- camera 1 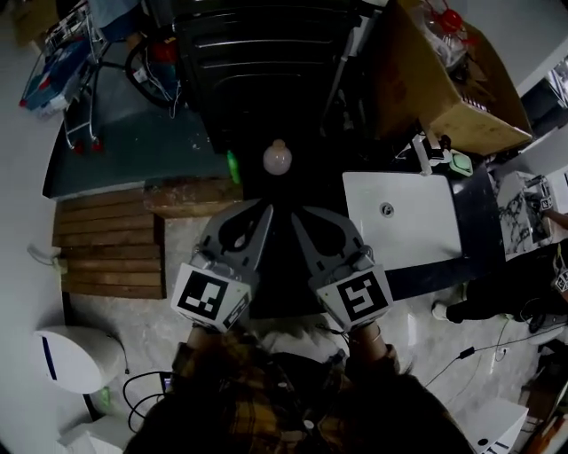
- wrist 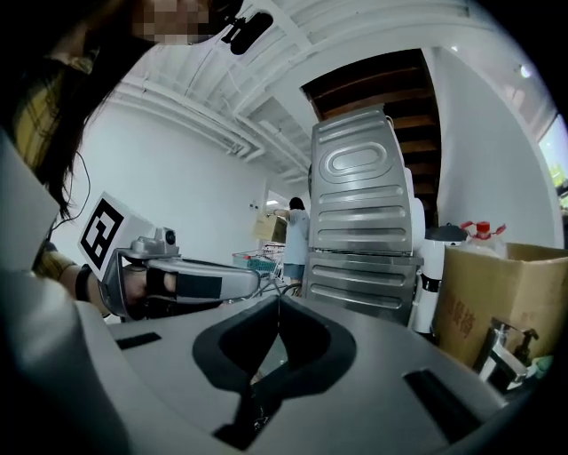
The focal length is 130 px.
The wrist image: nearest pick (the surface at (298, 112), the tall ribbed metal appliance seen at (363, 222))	the tall ribbed metal appliance seen at (363, 222)
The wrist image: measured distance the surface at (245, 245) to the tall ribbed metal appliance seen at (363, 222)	1.772 m
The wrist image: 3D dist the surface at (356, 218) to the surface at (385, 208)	0.132 m
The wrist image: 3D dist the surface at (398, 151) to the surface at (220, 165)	1.979 m
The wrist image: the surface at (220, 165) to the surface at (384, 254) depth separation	1.256 m
